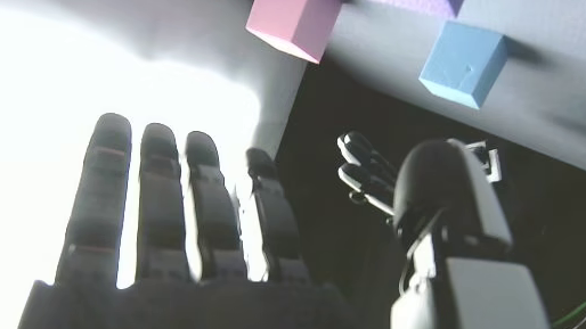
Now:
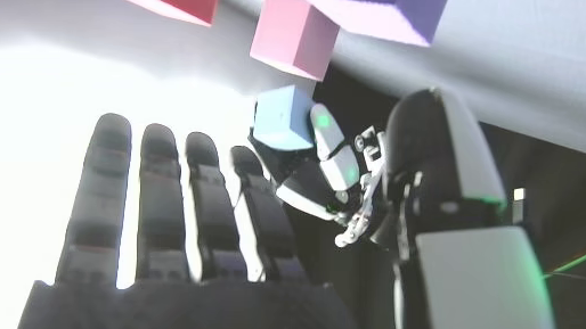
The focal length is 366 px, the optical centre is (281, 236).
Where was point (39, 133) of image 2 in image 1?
[13, 99]
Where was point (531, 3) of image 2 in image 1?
out of view
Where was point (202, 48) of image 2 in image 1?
[193, 22]
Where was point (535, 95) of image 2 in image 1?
[528, 93]
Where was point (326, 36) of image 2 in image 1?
[328, 14]
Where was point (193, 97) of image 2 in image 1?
[180, 73]
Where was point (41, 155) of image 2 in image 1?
[15, 123]
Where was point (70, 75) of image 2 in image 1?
[50, 38]
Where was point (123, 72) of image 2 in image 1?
[108, 39]
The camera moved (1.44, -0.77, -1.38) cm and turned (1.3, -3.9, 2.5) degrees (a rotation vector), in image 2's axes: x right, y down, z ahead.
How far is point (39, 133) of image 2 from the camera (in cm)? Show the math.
Same point in image 1: (13, 99)
Lens distortion: too large to triangulate
Depth ≈ 42.0 cm
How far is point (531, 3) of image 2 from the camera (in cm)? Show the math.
Same point in image 1: out of view, so can't triangulate
Depth ≈ 20.2 cm
